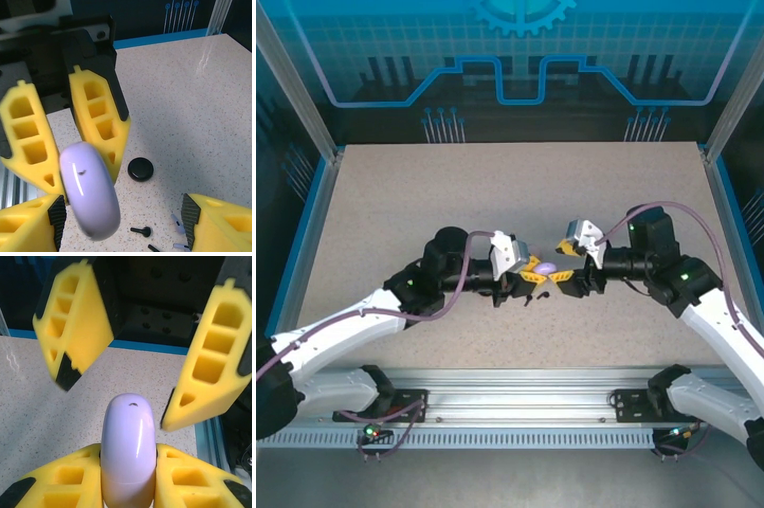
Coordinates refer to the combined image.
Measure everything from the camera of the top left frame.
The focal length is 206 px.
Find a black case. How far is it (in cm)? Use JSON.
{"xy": [140, 169], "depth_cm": 38.3}
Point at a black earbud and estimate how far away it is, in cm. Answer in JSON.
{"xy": [140, 230], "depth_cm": 32.6}
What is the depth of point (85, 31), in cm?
12.1
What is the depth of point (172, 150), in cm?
43.3
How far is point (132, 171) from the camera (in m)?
0.380
